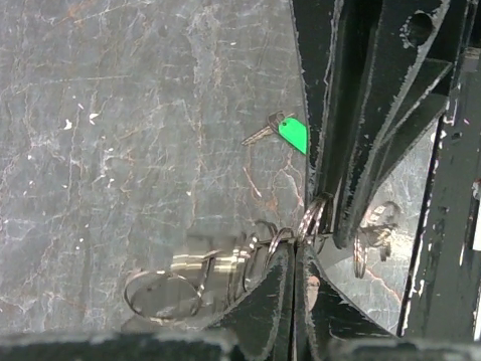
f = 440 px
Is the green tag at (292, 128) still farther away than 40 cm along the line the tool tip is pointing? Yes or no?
no
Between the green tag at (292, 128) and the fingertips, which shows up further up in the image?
the green tag at (292, 128)
